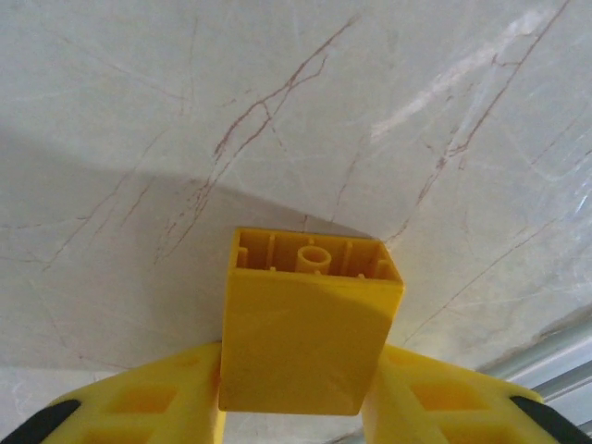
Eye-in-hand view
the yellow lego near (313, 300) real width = 3 centimeters
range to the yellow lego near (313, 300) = 7 centimeters
